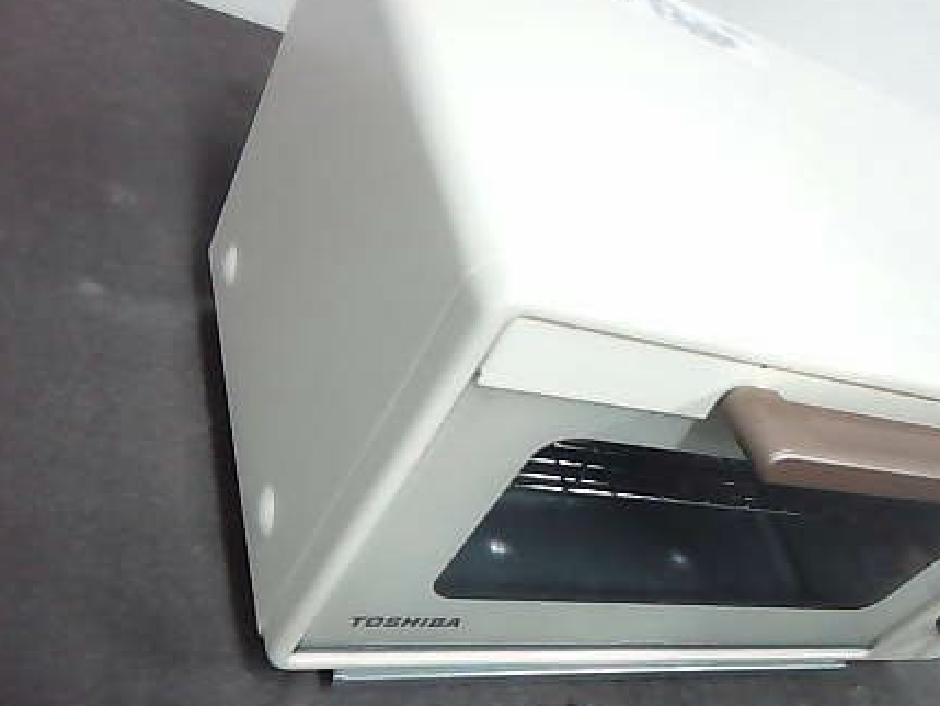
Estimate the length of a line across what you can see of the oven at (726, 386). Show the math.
True span ~ 28.0 cm
Edges: (717, 21), (734, 670)
Span in pixels = sqrt((734 - 717)**2 + (670 - 21)**2) = 649 px
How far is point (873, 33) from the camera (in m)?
0.71
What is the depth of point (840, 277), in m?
0.32
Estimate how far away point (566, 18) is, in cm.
33.8
